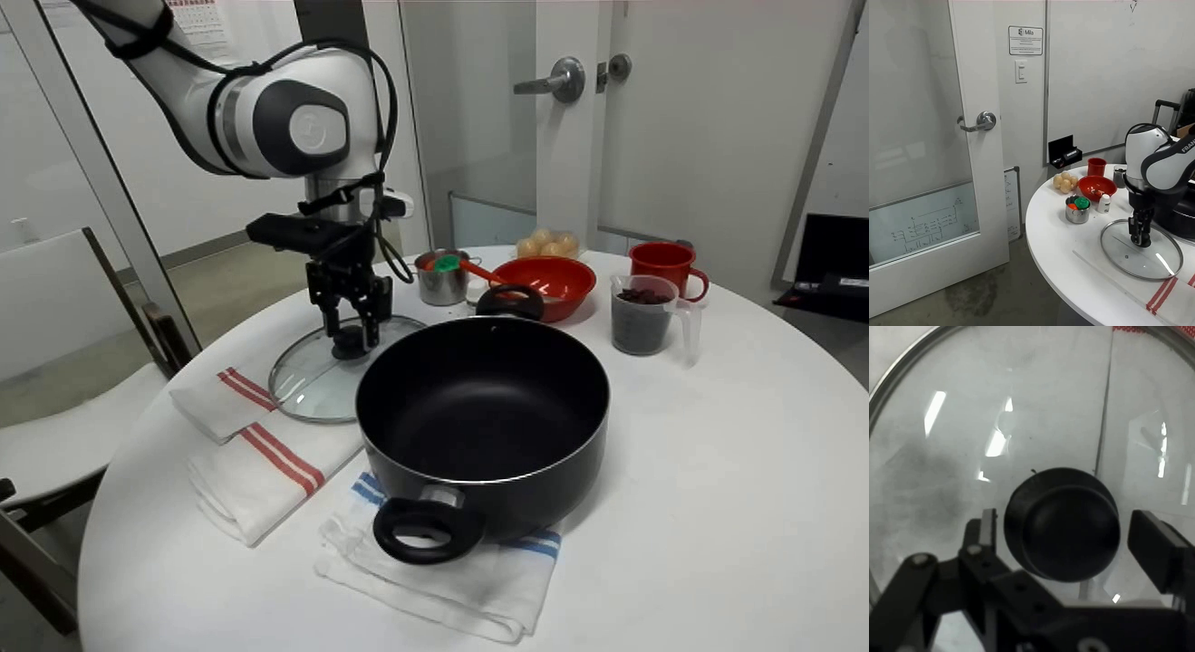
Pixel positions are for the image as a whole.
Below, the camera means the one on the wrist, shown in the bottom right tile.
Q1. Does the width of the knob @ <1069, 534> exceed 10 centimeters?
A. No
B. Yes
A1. A. No

